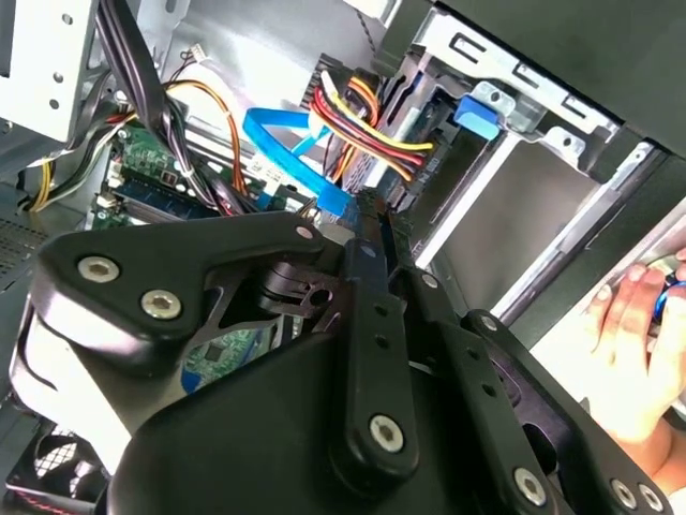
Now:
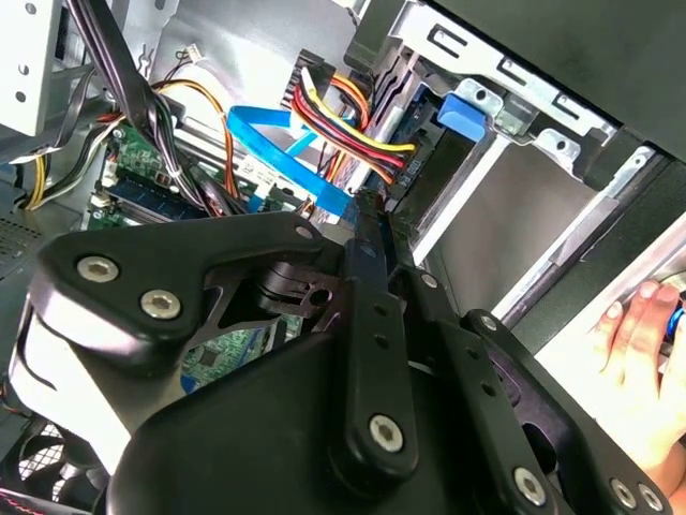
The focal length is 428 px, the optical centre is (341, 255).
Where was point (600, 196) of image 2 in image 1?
[603, 189]
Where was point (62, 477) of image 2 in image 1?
[77, 475]
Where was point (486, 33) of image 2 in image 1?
[502, 40]
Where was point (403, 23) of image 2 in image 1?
[426, 31]
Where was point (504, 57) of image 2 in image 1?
[519, 62]
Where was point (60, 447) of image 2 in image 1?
[72, 446]
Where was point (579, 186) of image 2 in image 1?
[583, 180]
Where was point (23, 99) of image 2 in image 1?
[56, 106]
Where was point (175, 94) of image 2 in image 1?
[180, 95]
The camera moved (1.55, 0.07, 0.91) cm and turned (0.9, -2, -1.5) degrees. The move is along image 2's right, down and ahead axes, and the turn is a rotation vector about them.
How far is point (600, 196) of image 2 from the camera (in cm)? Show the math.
Same point in image 1: (603, 189)
Lens distortion: small
Corrected for the turn = (603, 189) rotated by (-0.9, 2, 1.5) degrees = (625, 202)
Disparity in x = 625 − 600 = 25 px
Pixels from centre = 625 − 341 = 284 px
Depth = (focal length × move right − pixels from centre × move ahead) / disparity = (428 × 1.55 − 284 × 0.91) / 25 = (663.4 − 258.44) / 25 = 404.96 / 25 = 16.2 cm
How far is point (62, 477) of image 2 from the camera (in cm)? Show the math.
Same point in image 1: (77, 475)
Lens distortion: small
Corrected for the turn = (77, 475) rotated by (-0.9, 2, 1.5) degrees = (90, 472)
Disparity in x = 90 − 62 = 28 px
Pixels from centre = 90 − 341 = -251 px
Depth = (focal length × move right − pixels from centre × move ahead) / disparity = (428 × 1.55 − (-251) × 0.91) / 28 = (663.4 − (-228.41)) / 28 = 891.81 / 28 = 31.9 cm
